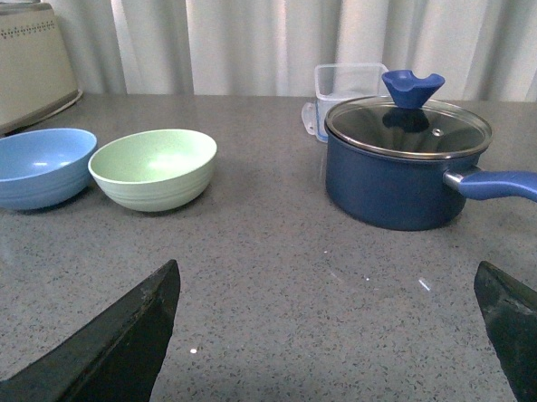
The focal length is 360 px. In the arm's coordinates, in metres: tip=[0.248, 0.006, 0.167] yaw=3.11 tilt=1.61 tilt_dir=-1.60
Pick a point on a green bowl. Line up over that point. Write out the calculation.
Green bowl: at (154, 170)
Going straight down, the gripper lands: below the picture
Gap right in the picture ≈ -0.185 m
Gap up in the picture ≈ 0.332 m
Picture right, in the arm's axes = (cos(yaw), sin(yaw)) = (cos(3.11), sin(3.11)) = (-1.000, 0.032)
Picture up, in the arm's axes = (-sin(yaw), cos(yaw)) = (-0.032, -1.000)
Move = gap right * picture right + gap up * picture up = -0.185 * (-1.000, 0.032) + 0.332 * (-0.032, -1.000) = (0.174, -0.338) m
New position = tip + move = (0.248, 0.006) + (0.174, -0.338) = (0.422, -0.332) m
Length of the move = sqrt(0.174^2 + (-0.338)^2) = 0.380 m
Lined up already (within 0.02 m)? 0.380 >= 0.02, so no
